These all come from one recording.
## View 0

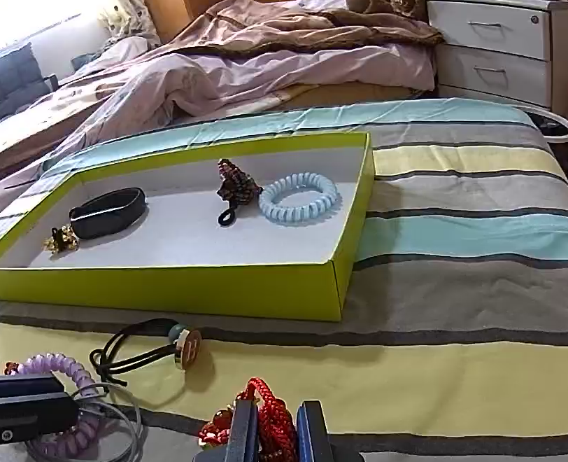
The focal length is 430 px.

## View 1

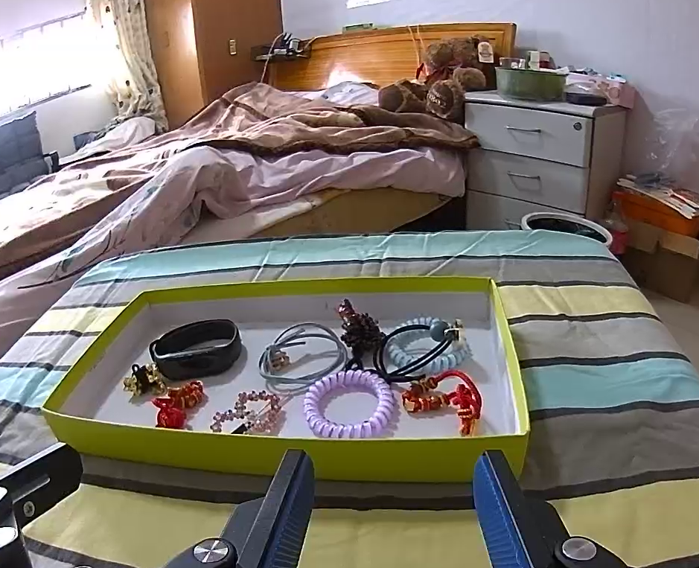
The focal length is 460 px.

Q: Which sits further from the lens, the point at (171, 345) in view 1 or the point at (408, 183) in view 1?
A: In terms of distance to the camera, between the point at (408, 183) in view 1 and the point at (171, 345) in view 1 the larger belongs to the point at (408, 183) in view 1.
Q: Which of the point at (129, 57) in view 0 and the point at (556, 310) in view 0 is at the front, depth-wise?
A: Comparing the point at (129, 57) in view 0 and the point at (556, 310) in view 0, the smaller distance from the camera belongs to the point at (556, 310) in view 0.
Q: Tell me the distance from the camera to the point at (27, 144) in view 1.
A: The camera is separated from the point at (27, 144) in view 1 by 208.3 centimetres.
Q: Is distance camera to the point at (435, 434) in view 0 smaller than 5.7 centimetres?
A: No.
